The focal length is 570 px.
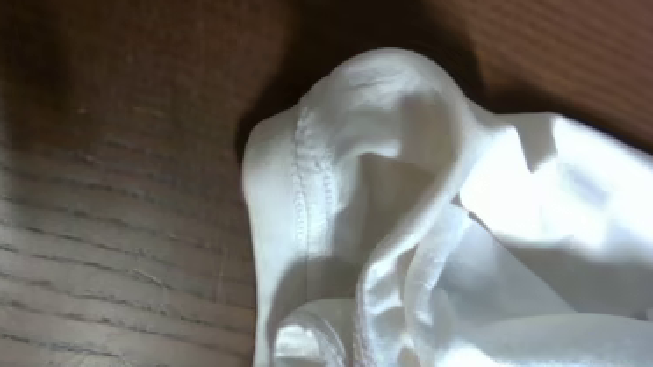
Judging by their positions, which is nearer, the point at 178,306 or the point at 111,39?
the point at 111,39

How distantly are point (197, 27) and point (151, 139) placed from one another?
0.096 feet

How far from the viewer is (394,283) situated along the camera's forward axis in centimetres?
14.0

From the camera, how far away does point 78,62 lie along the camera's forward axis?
0.124 m

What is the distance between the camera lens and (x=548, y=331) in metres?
0.151

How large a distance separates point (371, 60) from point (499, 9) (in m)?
0.054

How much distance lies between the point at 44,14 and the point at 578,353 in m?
0.152

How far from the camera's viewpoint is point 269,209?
0.145 m

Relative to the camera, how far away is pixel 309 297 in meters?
0.156

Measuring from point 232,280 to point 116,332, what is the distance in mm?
35

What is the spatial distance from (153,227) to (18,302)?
4.0 centimetres

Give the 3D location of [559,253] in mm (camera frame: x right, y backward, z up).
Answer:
(66, -176, -21)

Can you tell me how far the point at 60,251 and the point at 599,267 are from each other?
15.7cm

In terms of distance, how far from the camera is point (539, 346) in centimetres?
14.8

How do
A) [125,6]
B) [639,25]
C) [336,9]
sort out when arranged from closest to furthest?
[125,6]
[336,9]
[639,25]

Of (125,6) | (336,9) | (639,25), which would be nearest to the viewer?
(125,6)

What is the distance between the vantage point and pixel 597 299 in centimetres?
18.8

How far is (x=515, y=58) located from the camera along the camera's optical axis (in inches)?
6.76

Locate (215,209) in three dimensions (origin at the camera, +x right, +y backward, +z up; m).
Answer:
(-0.030, -0.150, -0.007)

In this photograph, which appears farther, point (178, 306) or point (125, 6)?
point (178, 306)

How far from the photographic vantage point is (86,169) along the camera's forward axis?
0.434 ft

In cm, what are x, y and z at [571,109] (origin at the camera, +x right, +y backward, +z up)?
(7.3, -18.6, 2.2)
